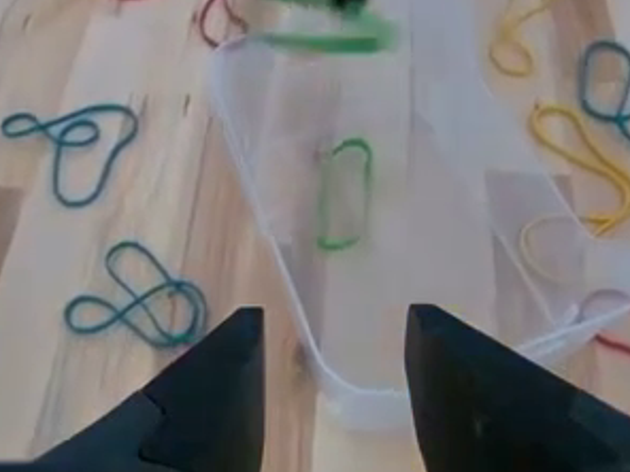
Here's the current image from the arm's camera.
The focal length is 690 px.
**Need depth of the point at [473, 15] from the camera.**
~18.4 inches

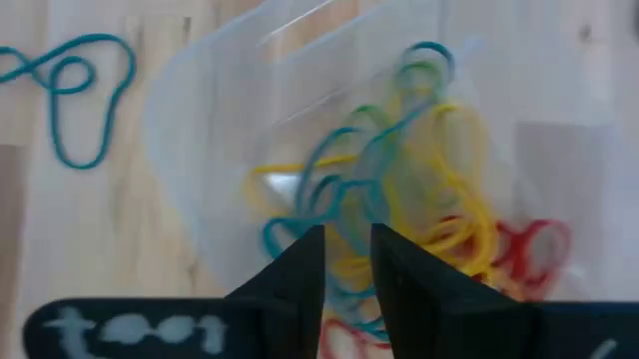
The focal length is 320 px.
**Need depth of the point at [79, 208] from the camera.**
~6.8 inches

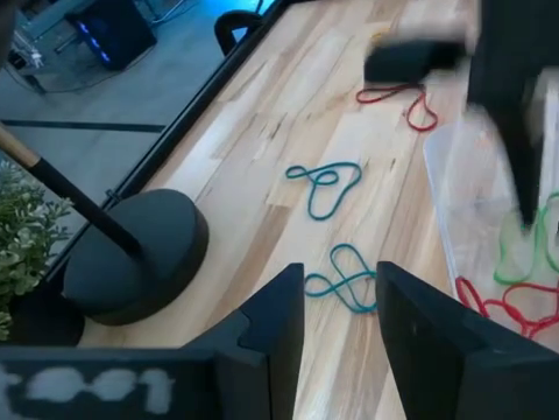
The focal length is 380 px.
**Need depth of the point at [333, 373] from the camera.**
~10.4 inches

